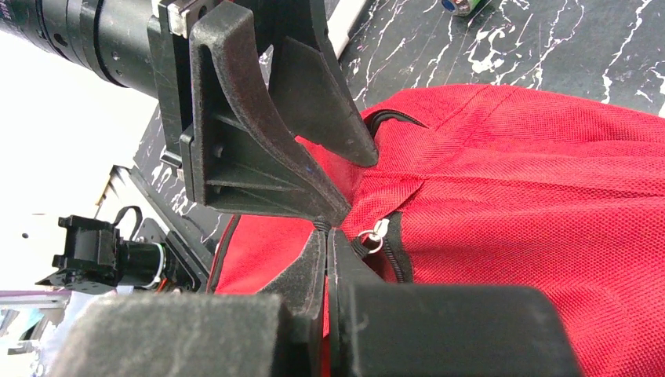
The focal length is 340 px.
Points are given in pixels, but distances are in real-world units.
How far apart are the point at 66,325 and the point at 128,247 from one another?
0.364m

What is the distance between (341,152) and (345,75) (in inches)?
7.95

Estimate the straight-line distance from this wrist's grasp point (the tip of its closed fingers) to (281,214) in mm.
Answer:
40

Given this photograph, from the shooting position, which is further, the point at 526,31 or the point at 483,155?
the point at 526,31

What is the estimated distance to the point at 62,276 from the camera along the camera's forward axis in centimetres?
37.9

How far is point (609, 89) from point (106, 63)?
0.302 metres

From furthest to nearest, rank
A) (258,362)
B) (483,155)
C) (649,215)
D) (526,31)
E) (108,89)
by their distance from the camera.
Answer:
(108,89)
(526,31)
(483,155)
(649,215)
(258,362)

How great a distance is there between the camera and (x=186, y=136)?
14.2cm

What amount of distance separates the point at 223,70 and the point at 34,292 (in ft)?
2.641

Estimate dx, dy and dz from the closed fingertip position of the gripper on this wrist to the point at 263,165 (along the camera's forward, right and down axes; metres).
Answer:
(0.012, -0.031, -0.032)

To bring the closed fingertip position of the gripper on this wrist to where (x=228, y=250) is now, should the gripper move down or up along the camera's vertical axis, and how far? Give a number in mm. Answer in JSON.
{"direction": "down", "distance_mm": 35}

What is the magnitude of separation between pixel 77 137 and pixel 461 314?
0.781 m

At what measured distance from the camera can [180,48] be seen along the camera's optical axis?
0.122 metres

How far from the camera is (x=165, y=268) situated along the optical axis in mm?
483

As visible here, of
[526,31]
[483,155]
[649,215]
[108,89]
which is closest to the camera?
[649,215]

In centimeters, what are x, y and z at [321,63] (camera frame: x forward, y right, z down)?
(17.3, -0.6, -6.6)

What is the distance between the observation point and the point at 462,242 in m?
0.146

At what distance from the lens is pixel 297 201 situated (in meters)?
0.177

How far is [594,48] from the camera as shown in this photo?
9.57 inches

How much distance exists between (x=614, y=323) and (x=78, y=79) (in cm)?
76.2

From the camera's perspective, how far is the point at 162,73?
129 millimetres

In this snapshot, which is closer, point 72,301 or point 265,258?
point 265,258

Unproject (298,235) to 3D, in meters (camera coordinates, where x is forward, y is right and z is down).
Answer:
(0.274, -0.028, 0.035)

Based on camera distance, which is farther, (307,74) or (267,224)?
(267,224)

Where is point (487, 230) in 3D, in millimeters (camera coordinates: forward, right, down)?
(142, 65, 16)

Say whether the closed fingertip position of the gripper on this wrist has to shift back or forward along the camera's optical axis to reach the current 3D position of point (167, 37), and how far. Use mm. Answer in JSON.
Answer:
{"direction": "back", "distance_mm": 33}

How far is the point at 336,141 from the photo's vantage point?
20.6 centimetres
